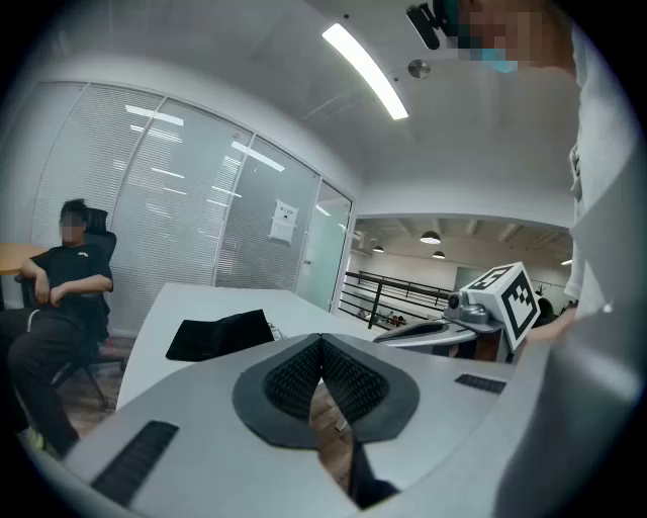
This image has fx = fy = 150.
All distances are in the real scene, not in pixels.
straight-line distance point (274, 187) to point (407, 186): 2.1 meters.
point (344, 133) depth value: 2.3 meters.
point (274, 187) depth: 1.7 meters.
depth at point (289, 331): 0.6 meters.
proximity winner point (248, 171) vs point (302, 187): Point (248, 171).
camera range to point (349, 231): 2.7 meters.
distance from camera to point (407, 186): 2.2 meters.
